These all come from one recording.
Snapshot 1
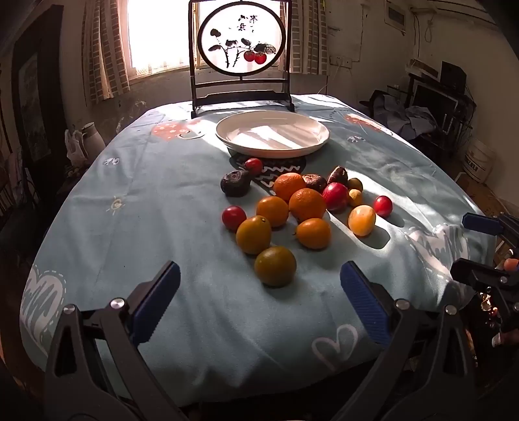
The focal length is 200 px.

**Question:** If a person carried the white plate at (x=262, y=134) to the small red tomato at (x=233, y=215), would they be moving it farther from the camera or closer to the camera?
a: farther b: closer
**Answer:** b

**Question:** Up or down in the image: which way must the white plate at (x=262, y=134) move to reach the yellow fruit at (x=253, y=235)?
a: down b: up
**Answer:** a

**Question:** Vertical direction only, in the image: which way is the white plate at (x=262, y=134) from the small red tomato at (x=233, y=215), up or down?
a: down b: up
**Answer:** b

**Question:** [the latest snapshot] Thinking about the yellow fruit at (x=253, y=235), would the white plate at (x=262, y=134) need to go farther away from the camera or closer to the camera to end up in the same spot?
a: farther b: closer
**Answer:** b

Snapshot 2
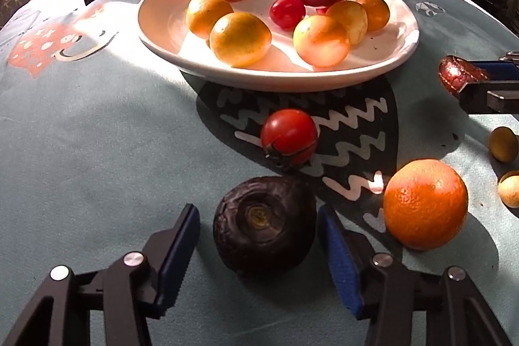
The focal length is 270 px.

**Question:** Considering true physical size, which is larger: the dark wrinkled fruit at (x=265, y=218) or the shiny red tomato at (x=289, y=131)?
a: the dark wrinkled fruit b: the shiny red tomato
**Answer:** a

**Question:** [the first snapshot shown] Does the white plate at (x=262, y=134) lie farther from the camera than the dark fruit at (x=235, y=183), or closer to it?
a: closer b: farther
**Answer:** b

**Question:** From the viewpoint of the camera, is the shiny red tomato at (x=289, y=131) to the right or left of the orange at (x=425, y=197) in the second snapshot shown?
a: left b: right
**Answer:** a

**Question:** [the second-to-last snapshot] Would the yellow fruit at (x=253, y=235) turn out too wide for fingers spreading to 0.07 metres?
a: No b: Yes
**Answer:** a

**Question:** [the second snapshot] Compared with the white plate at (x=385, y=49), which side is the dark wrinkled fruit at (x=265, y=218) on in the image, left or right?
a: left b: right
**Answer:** a

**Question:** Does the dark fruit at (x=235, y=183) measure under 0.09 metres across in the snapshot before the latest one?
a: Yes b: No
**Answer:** a

